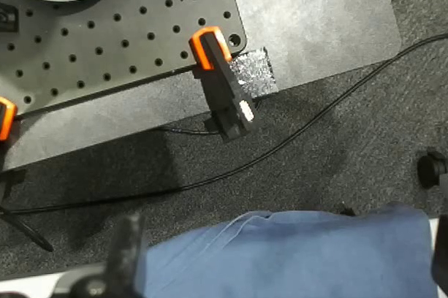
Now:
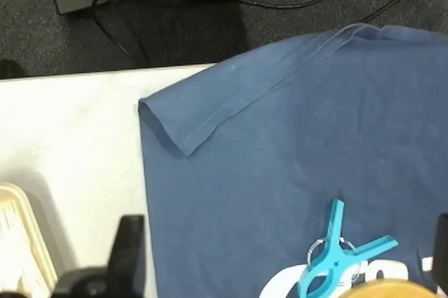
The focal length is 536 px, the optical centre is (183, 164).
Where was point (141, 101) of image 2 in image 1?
out of view
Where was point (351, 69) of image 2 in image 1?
[241, 263]
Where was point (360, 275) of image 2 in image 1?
out of view
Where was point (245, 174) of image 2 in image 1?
out of view
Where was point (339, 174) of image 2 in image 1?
out of view
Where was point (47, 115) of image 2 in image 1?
out of view
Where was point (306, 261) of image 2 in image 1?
out of view
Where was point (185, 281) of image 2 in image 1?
out of view
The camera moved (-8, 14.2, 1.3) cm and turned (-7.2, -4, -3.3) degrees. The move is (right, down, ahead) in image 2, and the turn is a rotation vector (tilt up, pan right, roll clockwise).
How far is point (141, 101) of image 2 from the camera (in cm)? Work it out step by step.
In image 1: out of view, so can't triangulate
Depth by eye ≈ 55.8 cm
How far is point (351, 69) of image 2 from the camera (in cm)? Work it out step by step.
In image 1: (241, 263)
Lens distortion: small
With the camera's turn undone = (241, 263) rotated by (7.2, 4, 3.3) degrees = (274, 199)
Disparity in y = 199 - 69 = 130 px
Pixels from centre = 199 - 164 = 35 px
Depth = (focal length · move down - pixels from centre · move ahead) / disparity = (536 · 14.2 - 35 · 1.3) / 130 = (7611.2 - 45.5) / 130 = 7565.7 / 130 = 58.2 cm
